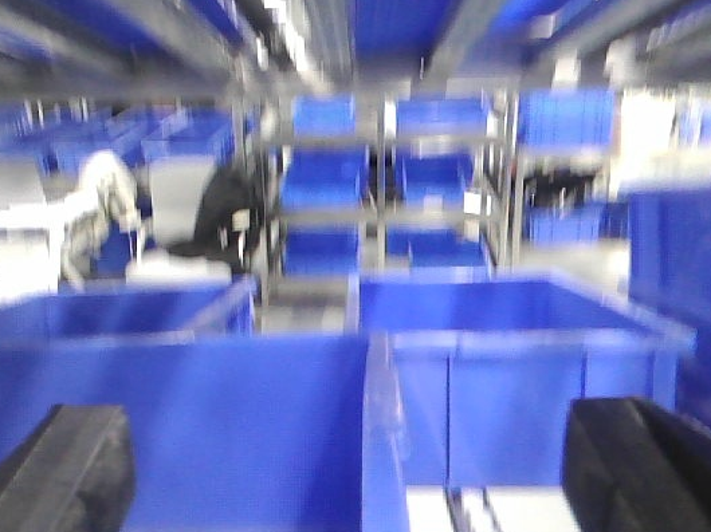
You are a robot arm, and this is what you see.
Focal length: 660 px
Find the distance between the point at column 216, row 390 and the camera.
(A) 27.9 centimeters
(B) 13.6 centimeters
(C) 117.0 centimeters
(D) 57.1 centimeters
(D)

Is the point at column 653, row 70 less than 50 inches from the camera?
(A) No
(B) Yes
(B)

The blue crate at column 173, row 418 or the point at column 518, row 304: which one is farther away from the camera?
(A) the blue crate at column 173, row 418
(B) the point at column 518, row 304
(B)

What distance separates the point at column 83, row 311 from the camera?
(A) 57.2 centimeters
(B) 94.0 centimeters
(B)

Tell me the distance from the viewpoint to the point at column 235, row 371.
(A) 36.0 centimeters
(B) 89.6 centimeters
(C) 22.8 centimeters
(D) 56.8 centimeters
(D)

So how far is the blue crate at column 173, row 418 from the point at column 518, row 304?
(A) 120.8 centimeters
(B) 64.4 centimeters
(B)

